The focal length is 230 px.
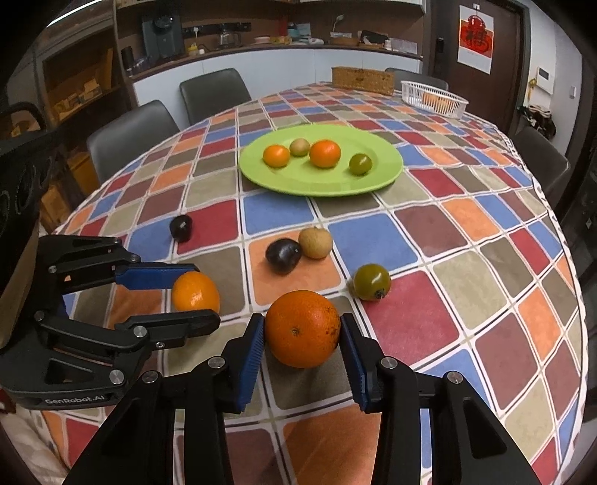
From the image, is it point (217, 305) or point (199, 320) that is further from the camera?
point (217, 305)

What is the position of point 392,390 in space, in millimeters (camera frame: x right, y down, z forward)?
(29, 43, 62)

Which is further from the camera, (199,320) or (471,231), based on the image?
(471,231)

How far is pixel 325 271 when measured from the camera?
186 millimetres

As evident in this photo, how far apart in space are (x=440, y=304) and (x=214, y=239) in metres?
0.213

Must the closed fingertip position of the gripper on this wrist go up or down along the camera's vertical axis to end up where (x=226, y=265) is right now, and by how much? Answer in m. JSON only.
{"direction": "up", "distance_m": 0.029}

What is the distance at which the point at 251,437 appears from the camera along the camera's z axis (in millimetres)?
108

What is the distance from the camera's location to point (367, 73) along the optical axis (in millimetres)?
663

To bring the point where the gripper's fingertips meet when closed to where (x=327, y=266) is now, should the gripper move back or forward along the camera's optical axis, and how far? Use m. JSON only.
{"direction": "forward", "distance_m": 0.059}

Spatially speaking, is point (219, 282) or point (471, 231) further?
point (471, 231)

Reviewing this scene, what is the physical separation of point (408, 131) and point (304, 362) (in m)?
0.495

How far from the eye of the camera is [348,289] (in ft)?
0.570

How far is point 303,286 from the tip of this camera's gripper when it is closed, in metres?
0.050

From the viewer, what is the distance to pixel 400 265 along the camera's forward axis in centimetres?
18.6

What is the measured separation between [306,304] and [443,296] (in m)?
0.129

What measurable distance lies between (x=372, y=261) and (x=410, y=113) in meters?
0.595

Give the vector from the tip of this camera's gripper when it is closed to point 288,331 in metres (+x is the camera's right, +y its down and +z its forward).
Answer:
(-0.007, -0.003, -0.029)

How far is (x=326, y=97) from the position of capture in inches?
24.06

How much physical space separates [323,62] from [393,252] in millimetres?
2102

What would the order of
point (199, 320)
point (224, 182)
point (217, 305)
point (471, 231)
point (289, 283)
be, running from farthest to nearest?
point (224, 182)
point (471, 231)
point (289, 283)
point (217, 305)
point (199, 320)

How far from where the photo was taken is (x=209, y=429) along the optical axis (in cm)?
4.6

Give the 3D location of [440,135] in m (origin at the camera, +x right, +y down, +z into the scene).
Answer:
(0.321, -0.281, 0.407)

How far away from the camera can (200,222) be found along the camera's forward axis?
233 millimetres

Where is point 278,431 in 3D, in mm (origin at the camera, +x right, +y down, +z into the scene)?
(-14, 106, 110)

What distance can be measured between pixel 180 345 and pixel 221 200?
0.633 ft

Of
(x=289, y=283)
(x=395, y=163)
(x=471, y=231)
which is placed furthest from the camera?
(x=395, y=163)

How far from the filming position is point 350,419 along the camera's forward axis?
0.372 ft
